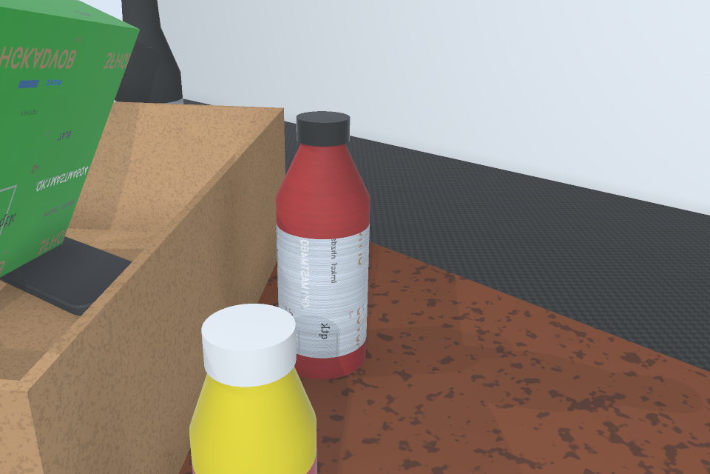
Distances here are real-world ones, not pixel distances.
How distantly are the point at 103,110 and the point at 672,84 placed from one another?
310.6cm

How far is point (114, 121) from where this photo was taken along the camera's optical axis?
0.57m

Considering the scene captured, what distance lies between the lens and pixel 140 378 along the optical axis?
27.2 centimetres

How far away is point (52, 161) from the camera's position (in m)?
0.46

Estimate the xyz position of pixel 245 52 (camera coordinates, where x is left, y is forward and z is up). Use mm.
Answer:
(796, 4842, 1342)

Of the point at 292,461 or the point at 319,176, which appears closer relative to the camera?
the point at 292,461

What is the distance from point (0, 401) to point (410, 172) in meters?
3.53

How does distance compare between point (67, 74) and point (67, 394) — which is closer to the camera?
point (67, 394)

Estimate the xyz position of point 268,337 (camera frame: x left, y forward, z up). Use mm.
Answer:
(27, 207, -31)

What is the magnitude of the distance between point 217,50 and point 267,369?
16.897 ft

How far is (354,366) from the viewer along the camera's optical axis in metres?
0.41

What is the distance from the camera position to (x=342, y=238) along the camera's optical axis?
37.0 cm

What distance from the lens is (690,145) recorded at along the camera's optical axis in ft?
10.14

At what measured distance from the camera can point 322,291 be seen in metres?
0.38

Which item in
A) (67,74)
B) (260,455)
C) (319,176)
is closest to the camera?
(260,455)

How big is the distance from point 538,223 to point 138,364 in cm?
286.5

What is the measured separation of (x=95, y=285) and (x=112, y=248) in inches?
3.48

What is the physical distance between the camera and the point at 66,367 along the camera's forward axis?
0.21m

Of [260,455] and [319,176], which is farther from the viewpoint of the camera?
[319,176]

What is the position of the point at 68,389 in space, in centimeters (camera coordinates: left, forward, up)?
(9.1, 21.1, -4.8)

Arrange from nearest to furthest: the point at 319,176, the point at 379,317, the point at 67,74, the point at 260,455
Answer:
the point at 260,455 → the point at 319,176 → the point at 67,74 → the point at 379,317

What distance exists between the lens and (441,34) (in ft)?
12.36

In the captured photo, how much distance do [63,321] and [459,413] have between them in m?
0.27
